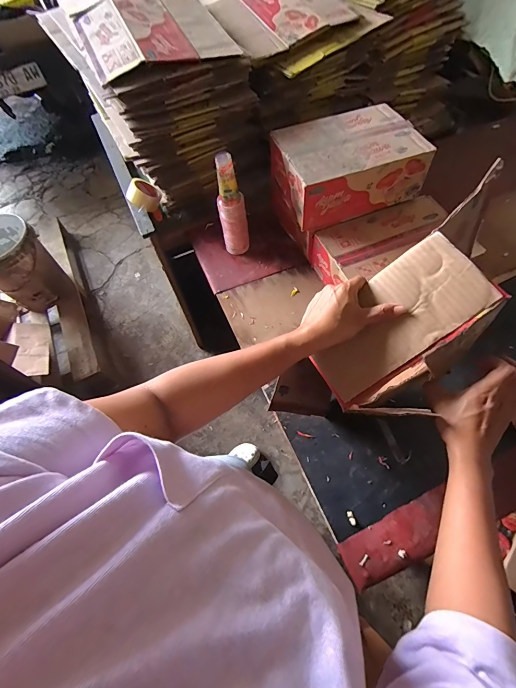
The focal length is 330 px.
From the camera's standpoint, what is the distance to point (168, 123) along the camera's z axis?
0.856 meters

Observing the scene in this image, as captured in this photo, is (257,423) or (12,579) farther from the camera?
(257,423)

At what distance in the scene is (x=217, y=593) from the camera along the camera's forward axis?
0.700 feet

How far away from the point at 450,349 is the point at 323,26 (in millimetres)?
998

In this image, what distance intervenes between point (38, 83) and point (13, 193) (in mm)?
695

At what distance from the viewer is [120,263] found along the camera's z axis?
1.906 metres

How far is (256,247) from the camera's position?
1.001m

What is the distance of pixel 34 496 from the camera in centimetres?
18.8

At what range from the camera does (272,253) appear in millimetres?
997

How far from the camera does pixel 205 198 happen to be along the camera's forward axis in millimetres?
1053

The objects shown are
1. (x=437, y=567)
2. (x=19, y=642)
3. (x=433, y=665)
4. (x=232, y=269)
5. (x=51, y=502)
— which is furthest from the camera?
(x=232, y=269)

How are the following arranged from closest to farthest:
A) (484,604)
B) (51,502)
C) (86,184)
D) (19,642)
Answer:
1. (19,642)
2. (51,502)
3. (484,604)
4. (86,184)

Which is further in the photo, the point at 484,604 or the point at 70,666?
the point at 484,604

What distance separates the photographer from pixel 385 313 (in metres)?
0.427

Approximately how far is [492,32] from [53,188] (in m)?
2.690

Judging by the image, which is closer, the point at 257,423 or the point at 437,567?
the point at 437,567

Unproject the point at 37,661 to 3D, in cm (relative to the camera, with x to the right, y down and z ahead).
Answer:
(-9.5, 13.7, 14.1)

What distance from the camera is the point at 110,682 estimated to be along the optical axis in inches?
5.97

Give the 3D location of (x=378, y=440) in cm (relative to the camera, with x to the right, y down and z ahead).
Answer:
(26.5, 21.4, 72.2)

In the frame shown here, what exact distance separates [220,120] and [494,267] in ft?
2.842

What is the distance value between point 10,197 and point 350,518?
2.730m

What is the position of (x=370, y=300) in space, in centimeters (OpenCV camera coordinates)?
(15.3, -5.9, 44.7)

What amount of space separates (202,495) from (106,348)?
1.734 meters
